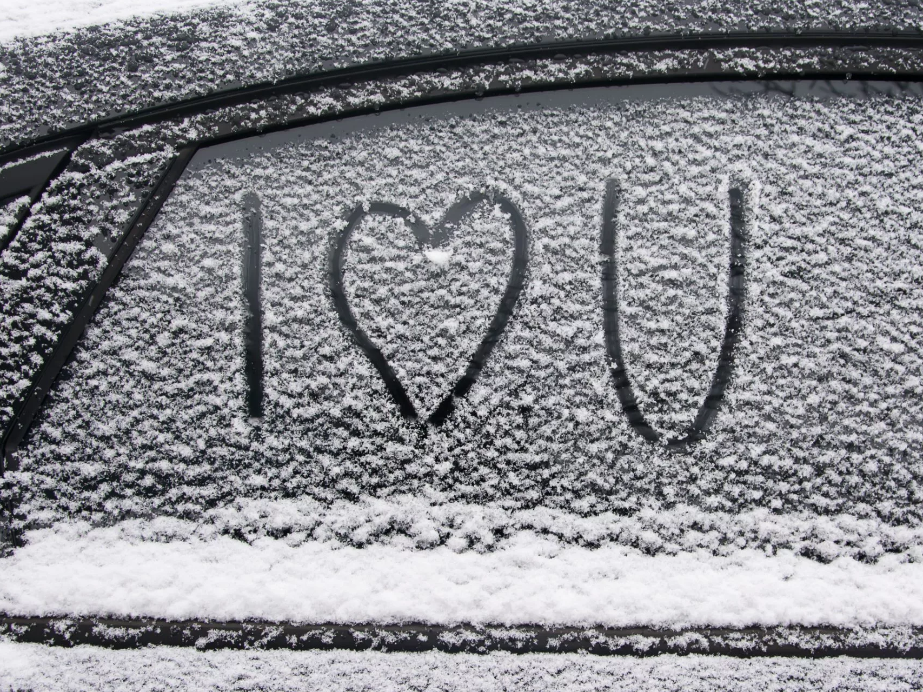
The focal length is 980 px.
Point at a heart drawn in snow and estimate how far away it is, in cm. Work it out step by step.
Position in the image: (425, 299)
Edges: (403, 415), (456, 201)
Apparent size = √((456 - 403)² + (415 - 201)²) = 220 px
Real size ≈ 16.0 cm
Depth = focal length · real size / apparent size = 980 · 16.0 / 220 = 71.3 cm
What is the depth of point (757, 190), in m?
0.741
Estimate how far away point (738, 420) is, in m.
0.700
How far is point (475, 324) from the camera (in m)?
0.707
